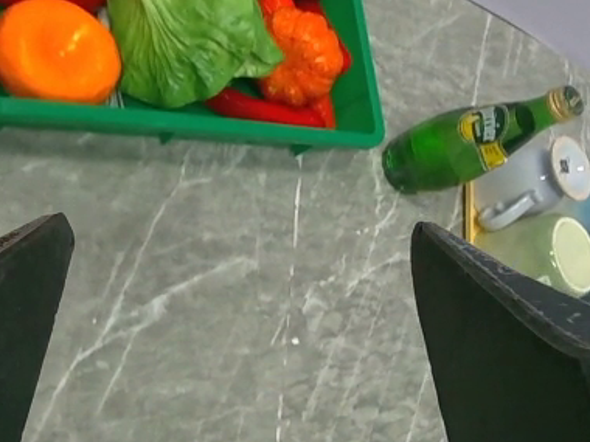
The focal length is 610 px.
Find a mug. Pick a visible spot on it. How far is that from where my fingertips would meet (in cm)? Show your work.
Where the fingertips would meet: pixel (237, 231), depth ~ 14.9 cm
Mug: pixel (545, 174), depth ~ 59.3 cm
Forward = object depth - fingertip depth = 59.3 - 14.9 = 44.4 cm
Right of the fingertips ~ 28.4 cm
Down from the fingertips ~ -0.3 cm
Distance = sqrt(forward**2 + right**2 + down**2) = sqrt(44.4**2 + 28.4**2 + (-0.3)**2) = 52.7 cm
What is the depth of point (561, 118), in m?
0.469
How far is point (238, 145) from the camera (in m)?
0.514
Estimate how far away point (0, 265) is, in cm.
11.2
